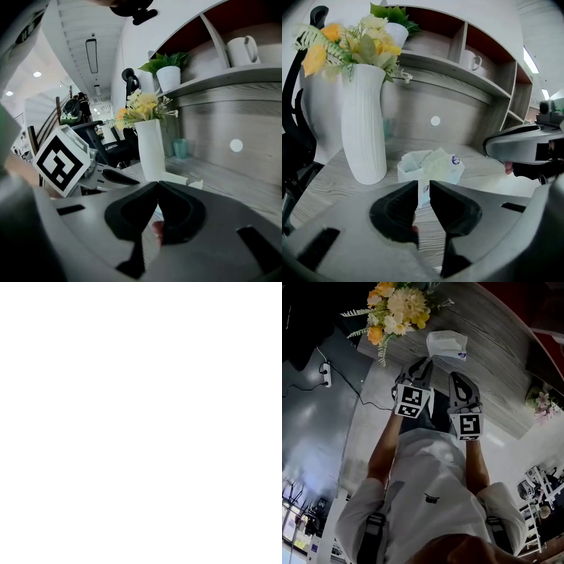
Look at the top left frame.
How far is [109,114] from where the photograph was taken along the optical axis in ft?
17.120

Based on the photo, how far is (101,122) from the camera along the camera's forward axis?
55.4 cm

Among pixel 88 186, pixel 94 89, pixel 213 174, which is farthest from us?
pixel 94 89

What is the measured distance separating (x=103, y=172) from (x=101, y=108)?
230.00 inches

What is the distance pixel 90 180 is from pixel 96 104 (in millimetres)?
6025

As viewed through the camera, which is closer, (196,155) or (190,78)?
(190,78)

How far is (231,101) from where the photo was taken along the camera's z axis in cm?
16.5

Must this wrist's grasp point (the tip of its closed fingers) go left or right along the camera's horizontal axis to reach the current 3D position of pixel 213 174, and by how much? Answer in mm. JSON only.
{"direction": "right", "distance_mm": 266}

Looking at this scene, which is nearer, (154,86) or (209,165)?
(209,165)

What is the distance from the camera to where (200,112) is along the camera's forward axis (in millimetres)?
299

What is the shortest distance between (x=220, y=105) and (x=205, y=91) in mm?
82

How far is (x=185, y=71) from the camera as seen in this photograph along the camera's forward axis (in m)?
0.294

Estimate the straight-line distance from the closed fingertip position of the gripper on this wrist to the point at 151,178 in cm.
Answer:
22.2

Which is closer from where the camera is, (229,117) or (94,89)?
(229,117)

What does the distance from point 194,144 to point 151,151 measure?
25.9cm

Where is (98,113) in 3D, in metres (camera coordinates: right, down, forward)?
(-2.732, -1.712, 5.094)

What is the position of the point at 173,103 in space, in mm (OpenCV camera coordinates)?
(172, -211, 412)

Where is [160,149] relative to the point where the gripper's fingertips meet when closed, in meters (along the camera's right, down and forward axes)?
(0.055, -0.022, 0.180)

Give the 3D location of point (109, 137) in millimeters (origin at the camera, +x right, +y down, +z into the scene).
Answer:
(-466, -53, 1242)

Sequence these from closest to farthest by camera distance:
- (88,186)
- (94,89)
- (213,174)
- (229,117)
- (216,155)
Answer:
1. (88,186)
2. (229,117)
3. (213,174)
4. (216,155)
5. (94,89)

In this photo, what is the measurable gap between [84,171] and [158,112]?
238 millimetres

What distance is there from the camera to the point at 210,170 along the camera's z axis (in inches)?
10.35

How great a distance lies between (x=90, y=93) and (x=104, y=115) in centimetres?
171.5

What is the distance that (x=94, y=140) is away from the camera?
563 mm

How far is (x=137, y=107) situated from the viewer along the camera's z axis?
0.245 metres

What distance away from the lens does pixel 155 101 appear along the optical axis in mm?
240

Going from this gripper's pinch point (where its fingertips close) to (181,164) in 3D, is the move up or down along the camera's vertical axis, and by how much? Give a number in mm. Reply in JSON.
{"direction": "down", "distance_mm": 65}
